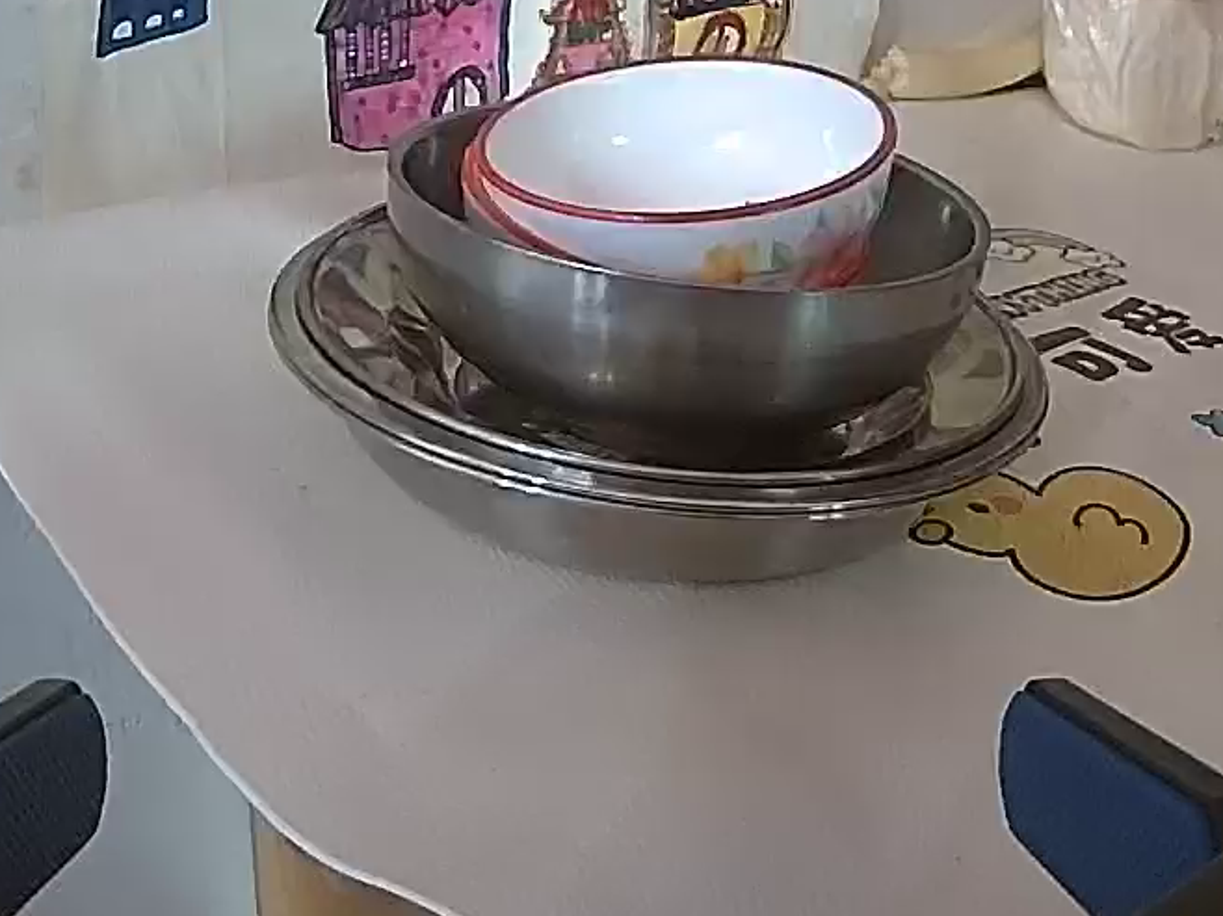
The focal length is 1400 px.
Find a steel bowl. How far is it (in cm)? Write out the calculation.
Location: (666, 357)
Edge pixels: (405, 252), (962, 318)
Apparent span = sqrt((962 - 405)**2 + (318 - 252)**2) = 561 px
Actual span ~ 10.7 cm
Depth = focal length * actual span / apparent span = 1400 * 10.7 / 561 = 26.7 cm
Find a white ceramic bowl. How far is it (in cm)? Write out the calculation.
Location: (707, 173)
Edge pixels: (466, 156), (889, 181)
Apparent span = sqrt((889 - 466)**2 + (181 - 156)**2) = 424 px
Actual span ~ 8.6 cm
Depth = focal length * actual span / apparent span = 1400 * 8.6 / 424 = 28.4 cm
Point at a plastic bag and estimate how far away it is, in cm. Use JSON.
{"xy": [1212, 4], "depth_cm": 59.3}
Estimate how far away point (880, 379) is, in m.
0.263
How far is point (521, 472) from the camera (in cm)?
22.7
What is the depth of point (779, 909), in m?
0.183
